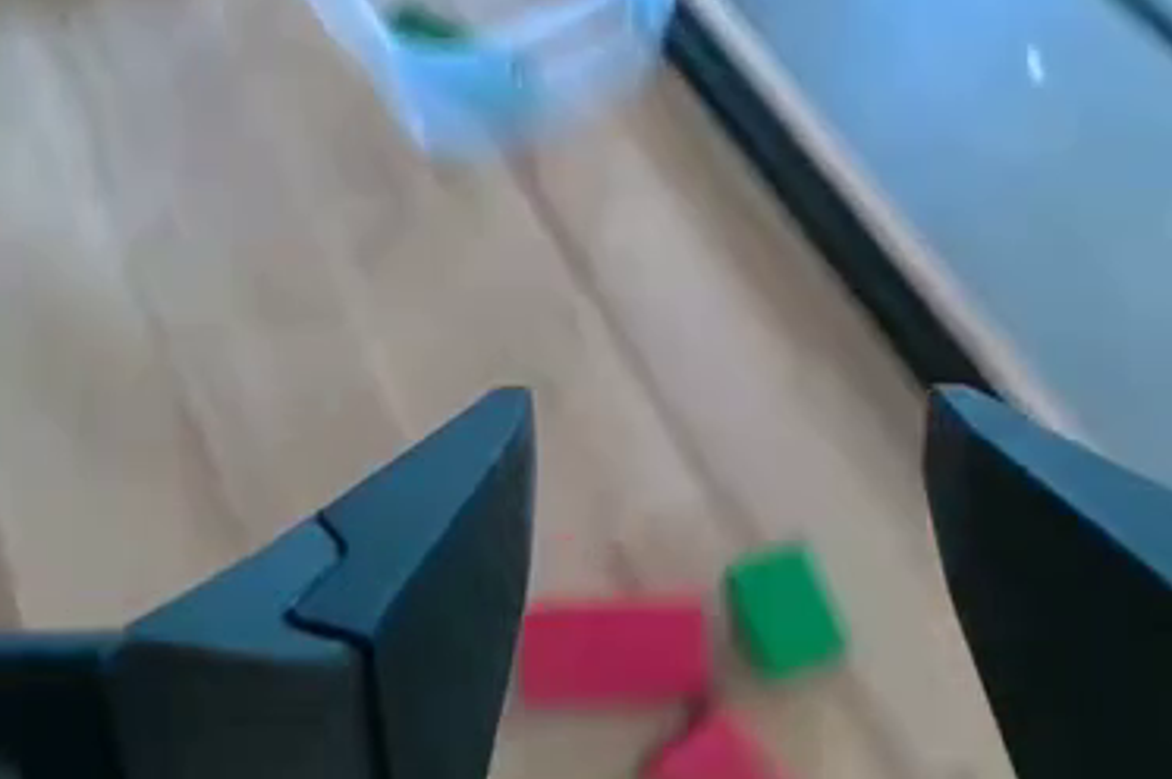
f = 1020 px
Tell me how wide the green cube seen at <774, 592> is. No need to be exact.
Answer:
31 mm.
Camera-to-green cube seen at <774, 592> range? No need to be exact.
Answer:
336 mm.
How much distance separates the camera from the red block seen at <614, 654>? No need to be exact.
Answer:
331 mm.
